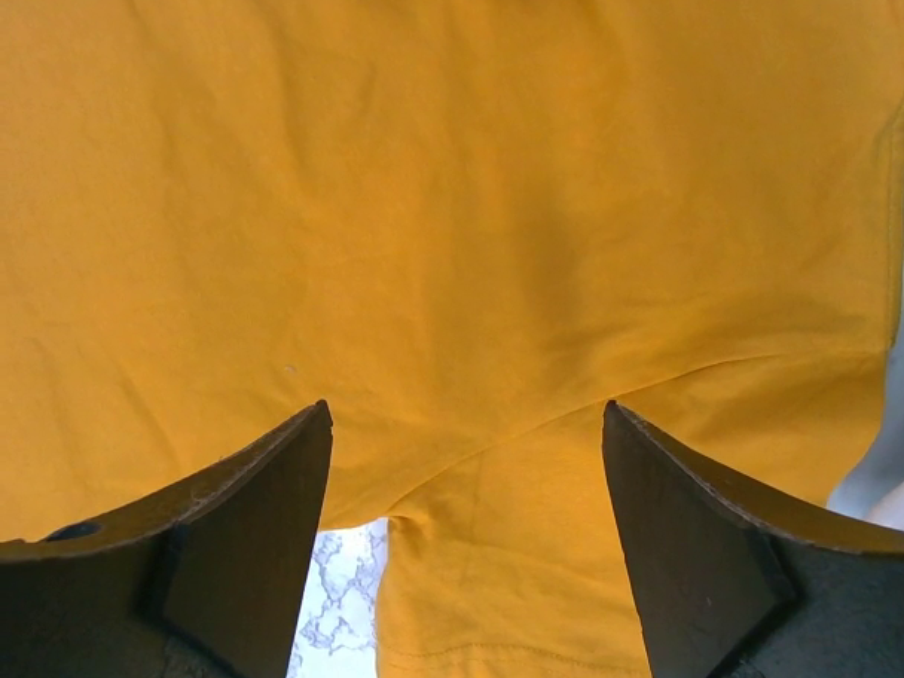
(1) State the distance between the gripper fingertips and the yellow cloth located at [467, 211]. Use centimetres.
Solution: Close to 9.1 cm.
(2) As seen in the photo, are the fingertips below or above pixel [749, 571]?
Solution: The fingertips appear above pixel [749, 571] in the photo.
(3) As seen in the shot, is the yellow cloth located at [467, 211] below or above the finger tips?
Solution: The yellow cloth located at [467, 211] appears above the finger tips in the shot.
